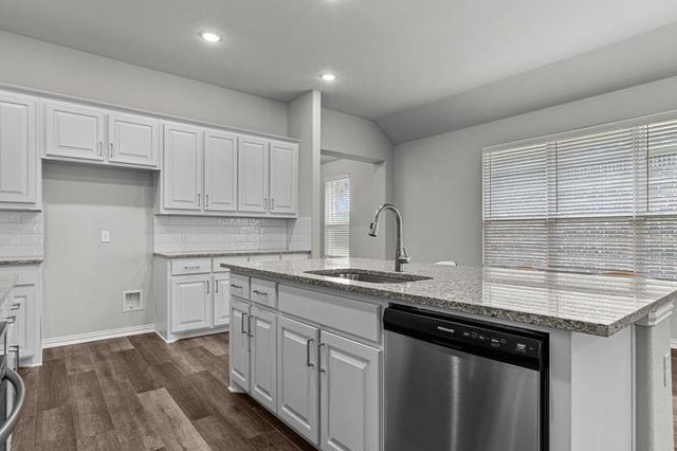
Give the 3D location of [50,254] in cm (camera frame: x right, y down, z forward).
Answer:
(-275, 28, 414)

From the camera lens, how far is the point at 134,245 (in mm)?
4613

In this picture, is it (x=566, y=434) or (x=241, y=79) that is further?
(x=241, y=79)

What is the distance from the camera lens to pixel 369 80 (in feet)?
16.0

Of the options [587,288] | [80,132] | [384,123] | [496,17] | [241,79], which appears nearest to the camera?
[587,288]

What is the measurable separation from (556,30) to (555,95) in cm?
125

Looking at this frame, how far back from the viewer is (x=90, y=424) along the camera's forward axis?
250cm

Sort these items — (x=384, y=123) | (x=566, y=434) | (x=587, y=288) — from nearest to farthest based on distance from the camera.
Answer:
(x=566, y=434) → (x=587, y=288) → (x=384, y=123)

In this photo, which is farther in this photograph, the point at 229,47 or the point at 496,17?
the point at 229,47

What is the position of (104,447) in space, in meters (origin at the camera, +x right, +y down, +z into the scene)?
(-1.23, 1.17, 2.24)

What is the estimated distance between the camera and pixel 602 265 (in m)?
4.31

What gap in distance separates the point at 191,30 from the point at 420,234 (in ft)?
13.7

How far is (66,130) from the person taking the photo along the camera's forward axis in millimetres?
3933

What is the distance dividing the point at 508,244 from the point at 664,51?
2.59 meters

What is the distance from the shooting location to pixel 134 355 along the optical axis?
12.6 feet

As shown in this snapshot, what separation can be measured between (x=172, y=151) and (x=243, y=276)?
7.82ft

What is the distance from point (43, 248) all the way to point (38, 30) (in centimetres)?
196

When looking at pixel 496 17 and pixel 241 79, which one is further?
pixel 241 79

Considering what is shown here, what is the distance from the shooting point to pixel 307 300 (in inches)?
82.1

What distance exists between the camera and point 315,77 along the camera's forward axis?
4805 millimetres

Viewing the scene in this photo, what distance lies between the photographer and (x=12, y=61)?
3950 millimetres

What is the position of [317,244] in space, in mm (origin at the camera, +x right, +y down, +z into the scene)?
(-252, 247, 5427)

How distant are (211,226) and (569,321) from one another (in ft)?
14.9
